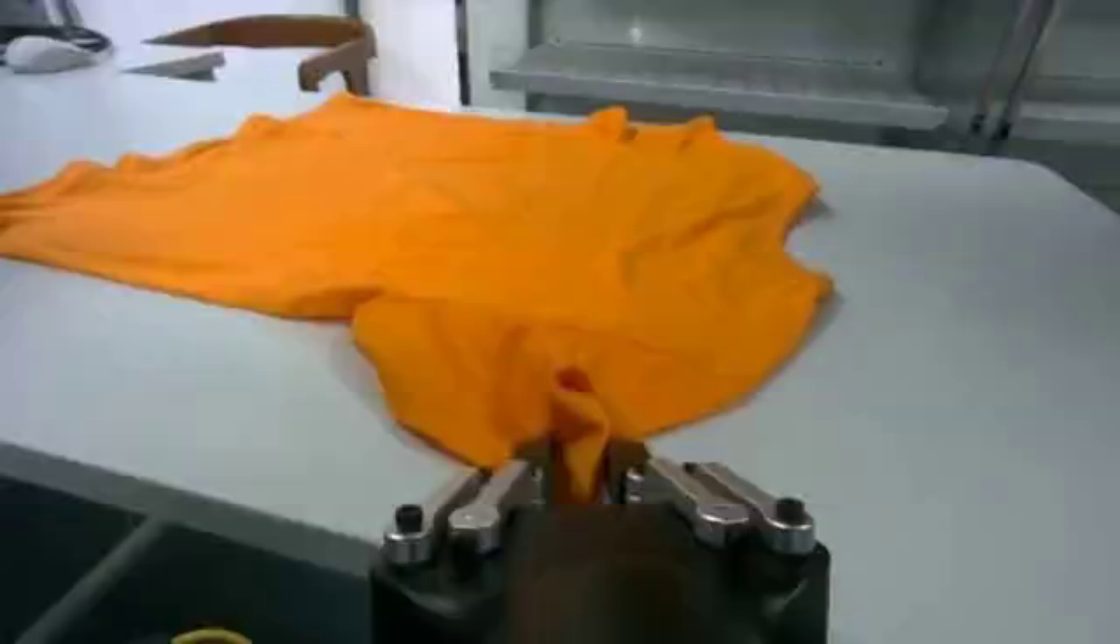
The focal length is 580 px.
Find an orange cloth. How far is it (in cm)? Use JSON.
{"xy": [550, 263], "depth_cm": 33.7}
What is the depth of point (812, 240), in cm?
37.1
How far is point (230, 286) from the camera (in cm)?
31.3
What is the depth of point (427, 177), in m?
0.433
